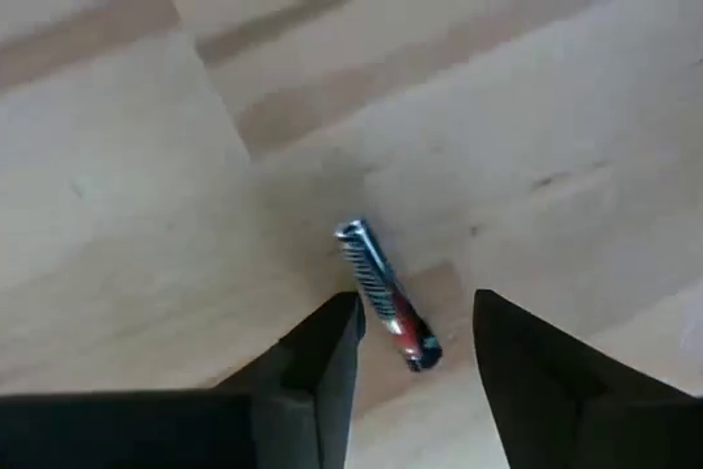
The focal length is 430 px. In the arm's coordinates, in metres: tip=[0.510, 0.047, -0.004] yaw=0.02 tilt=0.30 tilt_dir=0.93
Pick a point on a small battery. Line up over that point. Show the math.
Small battery: pixel (388, 298)
Spot straight below the gripper: (423, 307)
Offset right in the picture ≈ -0.010 m
Offset up in the picture ≈ 0.003 m
Picture right, in the arm's axes = (cos(yaw), sin(yaw)) = (cos(0.02), sin(0.02)) = (1.000, 0.020)
Picture up, in the arm's axes = (-sin(yaw), cos(yaw)) = (-0.020, 1.000)
Move = offset right × picture right + offset up × picture up = -0.010 × (1.000, 0.020) + 0.003 × (-0.020, 1.000) = (-0.010, 0.003) m
Goal = tip + move = (0.510, 0.047) + (-0.010, 0.003) = (0.500, 0.050) m
Distance to move = √((-0.010)² + 0.003²) = 0.010 m
Already lined up (within 0.02 m)? 0.010 < 0.02, so yes
